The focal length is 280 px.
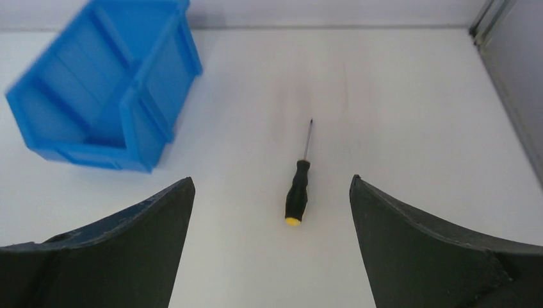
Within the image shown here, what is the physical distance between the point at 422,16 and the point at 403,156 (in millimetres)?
306

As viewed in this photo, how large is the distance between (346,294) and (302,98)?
0.271 metres

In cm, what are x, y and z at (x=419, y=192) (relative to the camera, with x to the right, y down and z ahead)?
(17.7, 4.6, 33.4)

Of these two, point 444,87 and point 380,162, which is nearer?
point 380,162

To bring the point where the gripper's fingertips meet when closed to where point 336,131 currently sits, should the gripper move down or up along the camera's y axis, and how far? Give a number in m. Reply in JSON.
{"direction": "up", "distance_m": 0.049}

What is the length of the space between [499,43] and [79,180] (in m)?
0.691

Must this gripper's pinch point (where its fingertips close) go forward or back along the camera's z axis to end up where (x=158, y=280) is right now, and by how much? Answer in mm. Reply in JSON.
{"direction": "back", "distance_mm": 46}

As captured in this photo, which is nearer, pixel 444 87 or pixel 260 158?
pixel 260 158

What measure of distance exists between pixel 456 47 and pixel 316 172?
347 mm

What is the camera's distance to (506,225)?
12.12 inches

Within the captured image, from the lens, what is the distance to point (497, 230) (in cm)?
30.6

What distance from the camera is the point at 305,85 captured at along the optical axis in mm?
436

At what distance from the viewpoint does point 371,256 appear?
0.117m

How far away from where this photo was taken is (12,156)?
39.9cm

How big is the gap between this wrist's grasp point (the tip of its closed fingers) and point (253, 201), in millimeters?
196

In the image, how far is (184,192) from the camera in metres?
0.132

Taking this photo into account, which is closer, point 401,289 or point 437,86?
point 401,289

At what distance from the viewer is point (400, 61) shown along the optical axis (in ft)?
1.485

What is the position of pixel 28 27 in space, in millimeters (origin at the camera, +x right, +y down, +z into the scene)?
(-507, -260, 566)

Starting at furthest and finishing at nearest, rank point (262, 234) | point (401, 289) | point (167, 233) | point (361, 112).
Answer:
point (361, 112) > point (262, 234) > point (167, 233) > point (401, 289)

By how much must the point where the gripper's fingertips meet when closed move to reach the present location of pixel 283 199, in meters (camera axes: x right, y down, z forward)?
(0.013, 0.039, 0.188)

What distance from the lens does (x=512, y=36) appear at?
1.436 ft

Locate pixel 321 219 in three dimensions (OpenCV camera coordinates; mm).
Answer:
(56, 76, 323)

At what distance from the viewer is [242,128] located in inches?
15.68

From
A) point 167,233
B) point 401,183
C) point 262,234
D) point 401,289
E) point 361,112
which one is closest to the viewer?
point 401,289

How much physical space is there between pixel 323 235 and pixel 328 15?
401 mm

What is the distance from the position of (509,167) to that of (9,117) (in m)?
0.732
